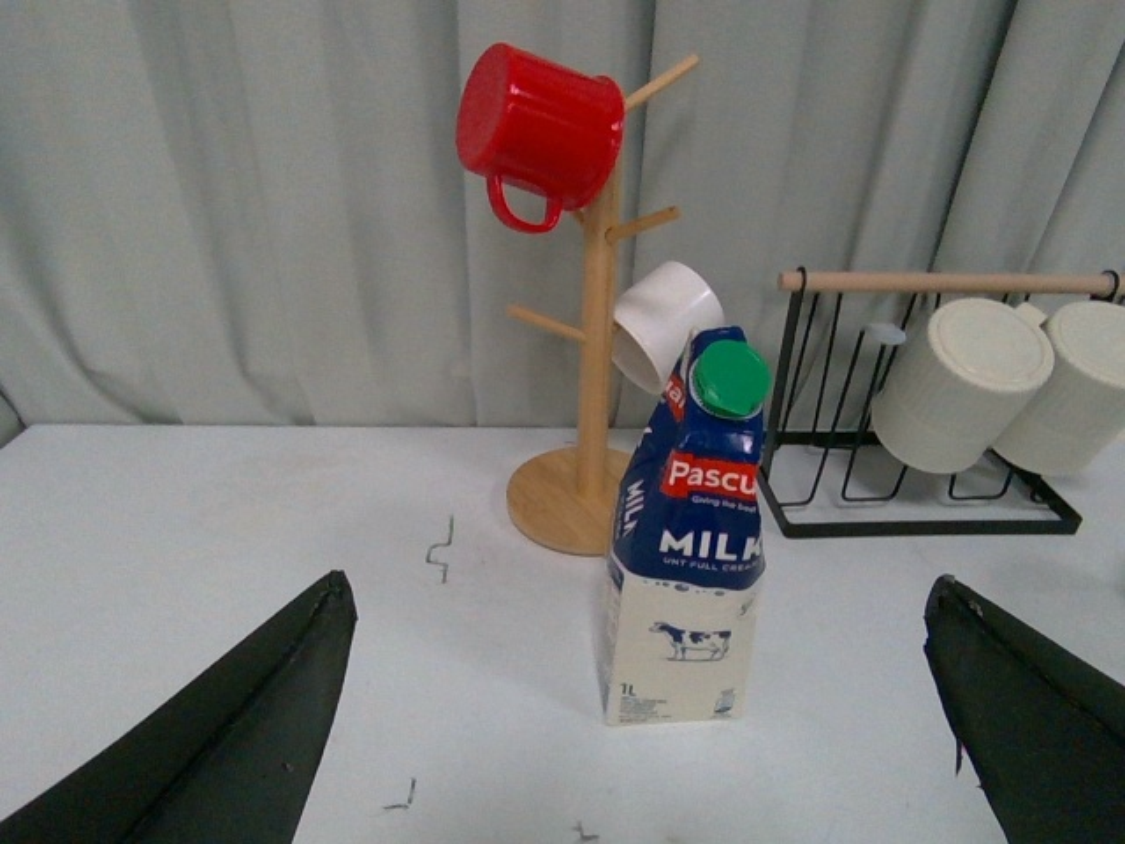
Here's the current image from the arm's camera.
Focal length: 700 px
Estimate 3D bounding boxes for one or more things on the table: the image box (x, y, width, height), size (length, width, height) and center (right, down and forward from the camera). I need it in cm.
- blue milk carton: [599, 327, 171, 397]; [7.4, 5.8, 21.2]; [5.1, 6.8, 32.7] cm

